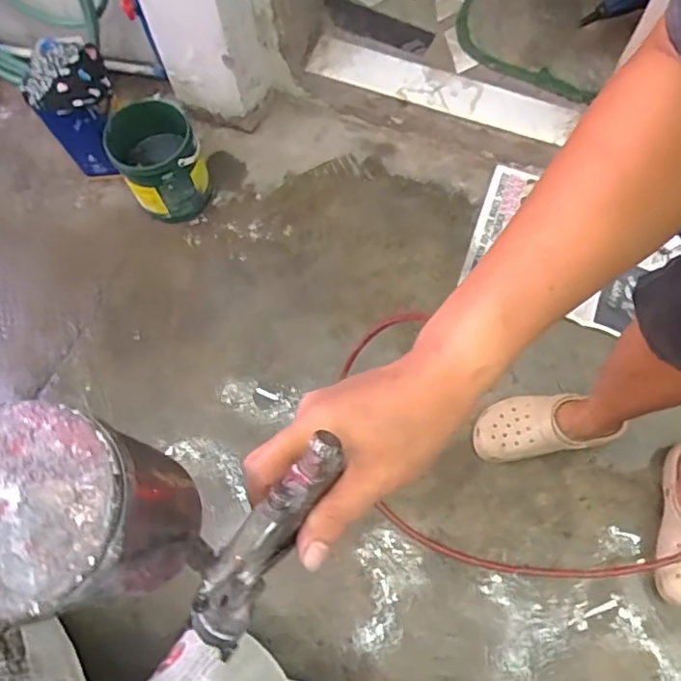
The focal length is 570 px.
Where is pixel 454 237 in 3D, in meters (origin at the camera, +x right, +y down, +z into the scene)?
(0.249, -0.224, 1.249)

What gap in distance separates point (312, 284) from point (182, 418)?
385 mm

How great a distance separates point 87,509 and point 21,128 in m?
1.512

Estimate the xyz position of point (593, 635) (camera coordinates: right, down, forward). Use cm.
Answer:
(44.3, 51.6, 100.2)

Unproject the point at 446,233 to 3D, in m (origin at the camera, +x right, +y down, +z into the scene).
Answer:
(0.231, -0.233, 1.252)

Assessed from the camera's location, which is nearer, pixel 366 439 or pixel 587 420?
pixel 366 439

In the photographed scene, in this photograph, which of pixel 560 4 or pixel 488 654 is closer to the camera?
pixel 488 654

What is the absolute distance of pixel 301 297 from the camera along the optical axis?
122.2 cm

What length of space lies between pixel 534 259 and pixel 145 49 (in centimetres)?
137.0

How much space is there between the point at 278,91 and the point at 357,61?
215mm

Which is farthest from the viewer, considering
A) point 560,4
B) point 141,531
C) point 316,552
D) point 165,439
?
point 560,4

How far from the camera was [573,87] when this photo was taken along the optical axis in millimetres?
1209

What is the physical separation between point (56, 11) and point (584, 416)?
147.8 cm

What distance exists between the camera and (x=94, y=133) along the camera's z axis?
120.4cm

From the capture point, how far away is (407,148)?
1.317 meters

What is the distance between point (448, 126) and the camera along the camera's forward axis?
1263 mm

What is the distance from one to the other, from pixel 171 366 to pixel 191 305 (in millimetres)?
141

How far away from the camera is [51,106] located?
1.118 metres

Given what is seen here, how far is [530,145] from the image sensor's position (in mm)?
1252

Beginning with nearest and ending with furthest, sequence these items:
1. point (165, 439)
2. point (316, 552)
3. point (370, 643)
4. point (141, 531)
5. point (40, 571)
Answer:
point (40, 571)
point (141, 531)
point (316, 552)
point (370, 643)
point (165, 439)

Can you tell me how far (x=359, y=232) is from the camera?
125.4 centimetres

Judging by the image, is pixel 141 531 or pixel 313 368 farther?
pixel 313 368

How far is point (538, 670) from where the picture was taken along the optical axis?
38.90 inches
